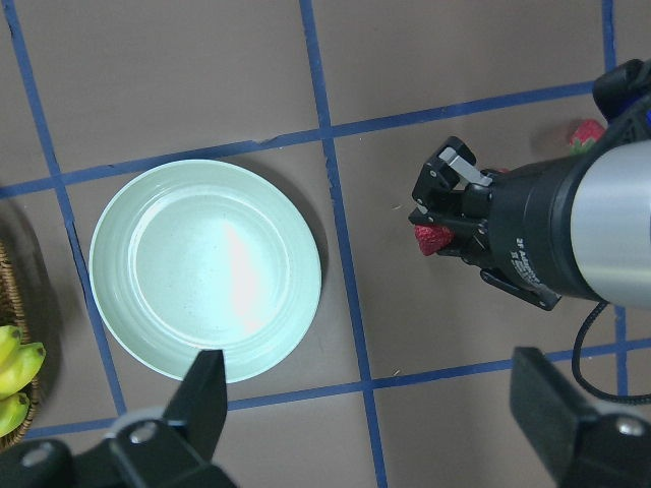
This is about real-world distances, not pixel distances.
direct distance the spot at pixel 275,146–the spot at pixel 205,243 ... 105 millimetres
the spot at pixel 275,146 distance from viewpoint ... 407 millimetres
the spot at pixel 480,280 / the spot at pixel 208,397 distance ... 347 millimetres
camera depth of the spot at pixel 480,280 ... 430 millimetres
